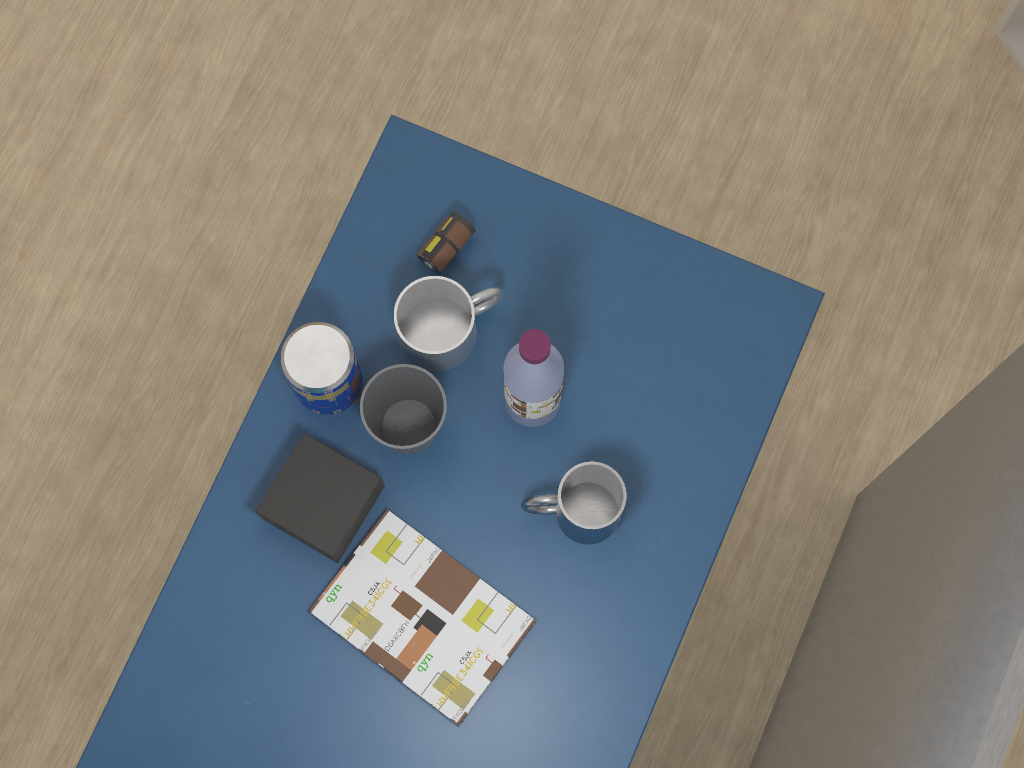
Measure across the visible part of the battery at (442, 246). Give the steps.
Physical span ≈ 6.6 cm
Edge pixels: (427, 266), (465, 219)
Apparent span = sqrt((465 - 427)^2 + (266 - 219)^2) = 60 px
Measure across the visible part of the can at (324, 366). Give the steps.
Physical span ≈ 7.2 cm
Edge pixels: (288, 381), (355, 355)
Apparent span = sqrt((355 - 288)^2 + (381 - 355)^2) = 72 px
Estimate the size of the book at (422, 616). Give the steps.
Physical span ≈ 19.1 cm
Edge pixels: (348, 561), (497, 673)
Apparent span = sqrt((497 - 348)^2 + (673 - 561)^2) = 186 px
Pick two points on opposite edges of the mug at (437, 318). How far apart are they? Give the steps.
Physical span ≈ 9.5 cm
Edge pixels: (413, 362), (458, 283)
Apparent span = sqrt((458 - 413)^2 + (362 - 283)^2) = 91 px
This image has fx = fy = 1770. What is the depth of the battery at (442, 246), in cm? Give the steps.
Depth = focal length * physical span / apparent span = 1770 * 6.6 / 60 = 194.7 cm
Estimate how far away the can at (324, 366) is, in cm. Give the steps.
Depth = focal length * physical span / apparent span = 1770 * 7.2 / 72 = 177.0 cm
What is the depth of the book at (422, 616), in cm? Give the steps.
Depth = focal length * physical span / apparent span = 1770 * 19.1 / 186 = 181.8 cm
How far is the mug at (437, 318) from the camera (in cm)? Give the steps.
Depth = focal length * physical span / apparent span = 1770 * 9.5 / 91 = 184.8 cm
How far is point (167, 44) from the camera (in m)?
2.905
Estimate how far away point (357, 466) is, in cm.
181.5
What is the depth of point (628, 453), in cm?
187.0
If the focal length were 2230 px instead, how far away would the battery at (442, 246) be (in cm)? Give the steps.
Depth = focal length * physical span / apparent span = 2230 * 6.6 / 60 = 245.3 cm
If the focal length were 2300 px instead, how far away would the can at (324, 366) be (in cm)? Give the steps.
Depth = focal length * physical span / apparent span = 2300 * 7.2 / 72 = 230.0 cm
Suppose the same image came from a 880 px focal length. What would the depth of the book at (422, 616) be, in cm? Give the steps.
Depth = focal length * physical span / apparent span = 880 * 19.1 / 186 = 90.4 cm
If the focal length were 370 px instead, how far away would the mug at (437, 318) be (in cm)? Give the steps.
Depth = focal length * physical span / apparent span = 370 * 9.5 / 91 = 38.6 cm
